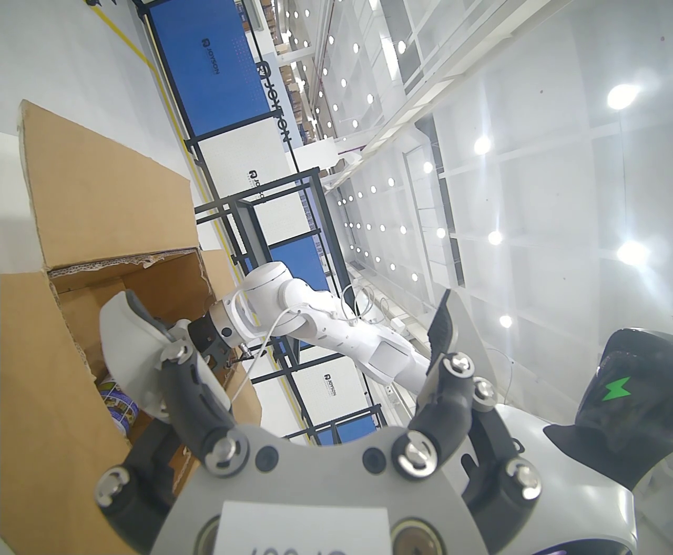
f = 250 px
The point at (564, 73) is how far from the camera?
294.5 cm
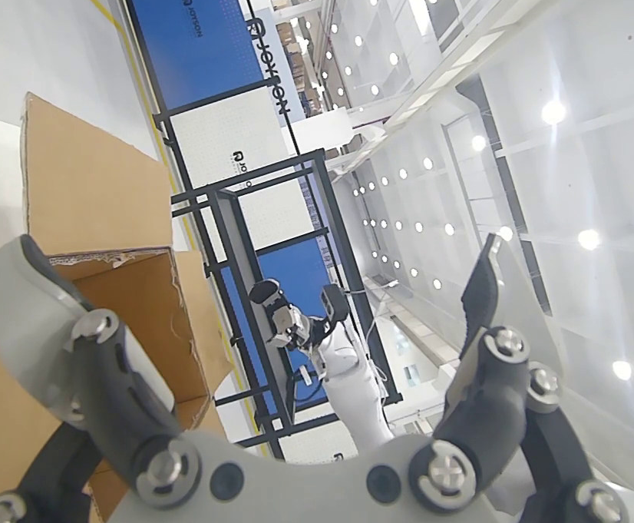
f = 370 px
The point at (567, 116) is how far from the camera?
416.9 cm
